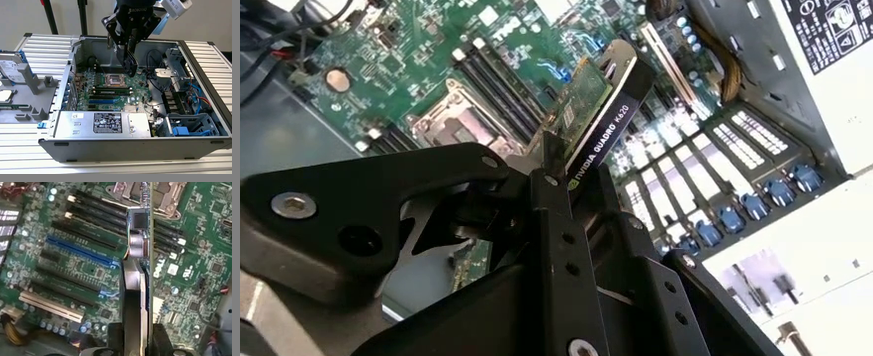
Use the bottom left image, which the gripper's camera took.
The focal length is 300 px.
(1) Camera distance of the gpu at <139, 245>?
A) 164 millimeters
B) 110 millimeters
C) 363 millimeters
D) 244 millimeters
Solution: A
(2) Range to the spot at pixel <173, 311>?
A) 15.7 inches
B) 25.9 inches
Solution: A
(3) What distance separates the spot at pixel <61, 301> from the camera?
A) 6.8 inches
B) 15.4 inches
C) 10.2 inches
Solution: B
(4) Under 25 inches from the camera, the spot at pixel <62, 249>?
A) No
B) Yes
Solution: B
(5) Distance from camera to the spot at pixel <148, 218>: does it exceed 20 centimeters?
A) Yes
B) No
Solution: B
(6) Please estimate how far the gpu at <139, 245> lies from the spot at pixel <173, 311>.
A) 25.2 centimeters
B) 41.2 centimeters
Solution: A
